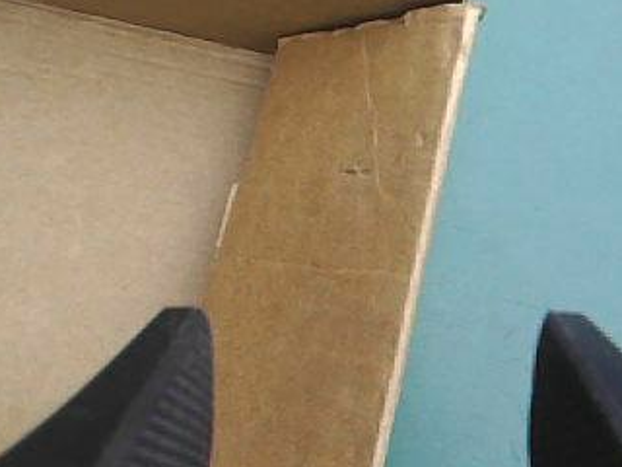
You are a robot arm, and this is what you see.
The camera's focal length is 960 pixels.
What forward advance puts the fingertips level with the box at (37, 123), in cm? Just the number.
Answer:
26.8
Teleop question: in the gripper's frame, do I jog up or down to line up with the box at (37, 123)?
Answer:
down
